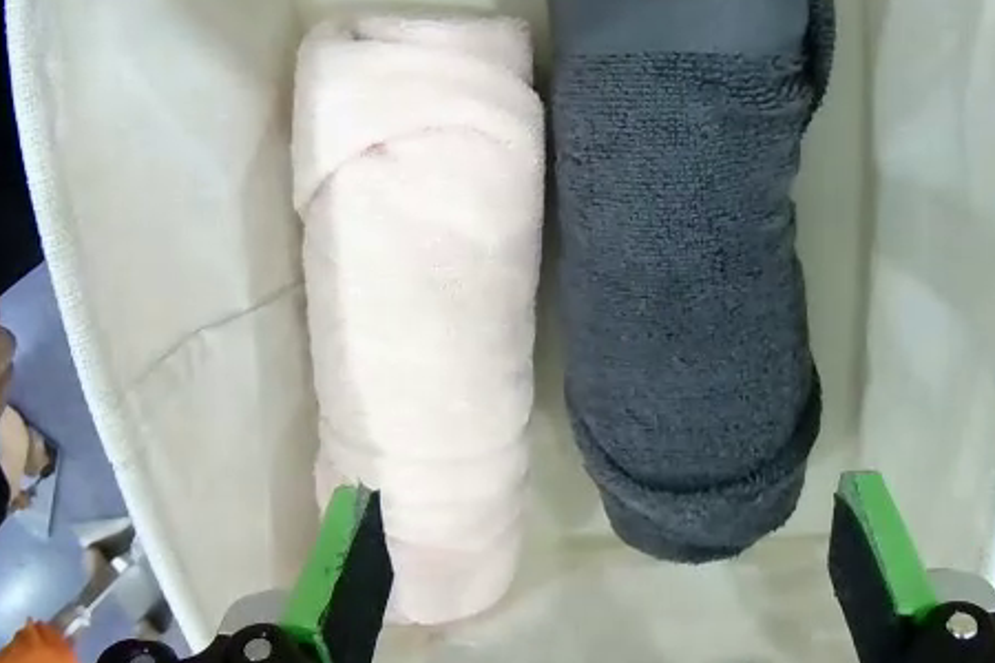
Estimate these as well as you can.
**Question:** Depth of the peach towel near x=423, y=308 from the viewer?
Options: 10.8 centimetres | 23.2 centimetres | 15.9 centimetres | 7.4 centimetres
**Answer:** 23.2 centimetres

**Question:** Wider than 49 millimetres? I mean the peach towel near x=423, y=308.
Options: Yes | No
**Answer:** Yes

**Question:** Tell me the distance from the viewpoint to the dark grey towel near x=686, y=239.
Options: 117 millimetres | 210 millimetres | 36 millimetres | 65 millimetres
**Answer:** 210 millimetres

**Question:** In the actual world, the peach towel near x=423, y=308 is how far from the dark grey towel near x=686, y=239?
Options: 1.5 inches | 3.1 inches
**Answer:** 3.1 inches

